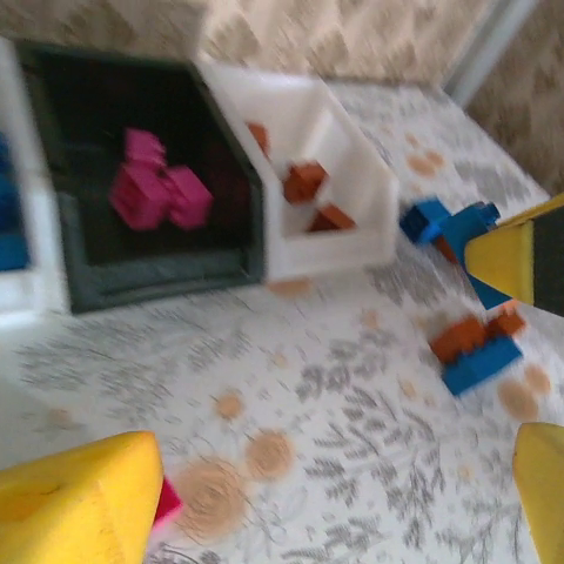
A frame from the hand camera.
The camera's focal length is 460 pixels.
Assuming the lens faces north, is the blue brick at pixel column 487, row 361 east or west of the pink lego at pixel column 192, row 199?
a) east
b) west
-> a
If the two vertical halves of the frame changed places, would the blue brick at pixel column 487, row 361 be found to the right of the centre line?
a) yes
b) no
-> b
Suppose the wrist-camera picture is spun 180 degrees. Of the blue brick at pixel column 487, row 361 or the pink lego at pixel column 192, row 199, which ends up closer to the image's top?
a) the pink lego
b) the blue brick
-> b
